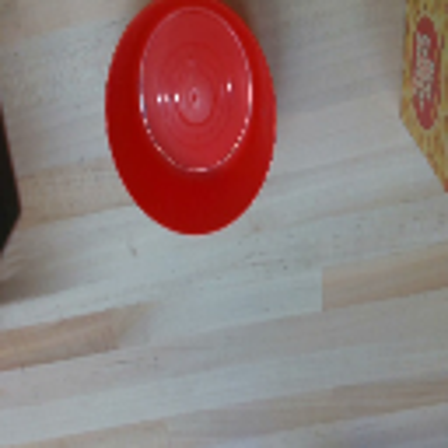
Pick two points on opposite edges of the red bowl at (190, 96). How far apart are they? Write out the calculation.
Actual size ~ 12.8 cm
Edges: (106, 117), (274, 117)
Size in the image = 274 - 106 = 168 px
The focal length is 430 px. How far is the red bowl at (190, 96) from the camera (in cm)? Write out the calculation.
Distance from the camera = focal length * actual size / size in the image = 430 * 12.8 / 168 = 32.8 cm
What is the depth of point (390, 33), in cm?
33.8
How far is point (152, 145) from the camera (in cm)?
36.5
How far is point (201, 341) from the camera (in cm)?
44.4
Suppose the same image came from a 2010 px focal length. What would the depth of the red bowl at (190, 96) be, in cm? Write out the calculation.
Distance from the camera = focal length * actual size / size in the image = 2010 * 12.8 / 168 = 153.1 cm
